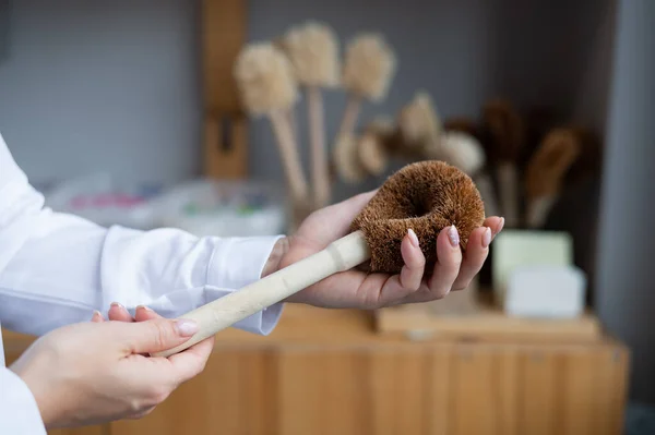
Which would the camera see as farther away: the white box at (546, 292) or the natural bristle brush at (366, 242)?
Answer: the white box
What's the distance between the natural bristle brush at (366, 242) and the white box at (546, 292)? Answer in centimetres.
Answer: 47.7 centimetres
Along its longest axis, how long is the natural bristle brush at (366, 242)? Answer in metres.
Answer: 0.284 metres
